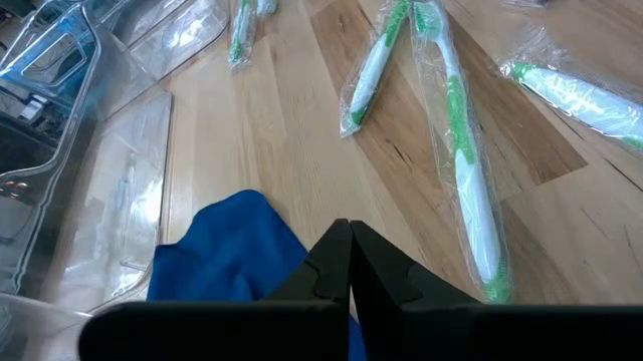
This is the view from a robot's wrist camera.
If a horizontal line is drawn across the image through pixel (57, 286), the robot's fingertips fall above it.
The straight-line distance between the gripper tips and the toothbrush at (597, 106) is 0.12 meters.
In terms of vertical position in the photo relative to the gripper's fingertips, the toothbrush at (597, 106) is further up.
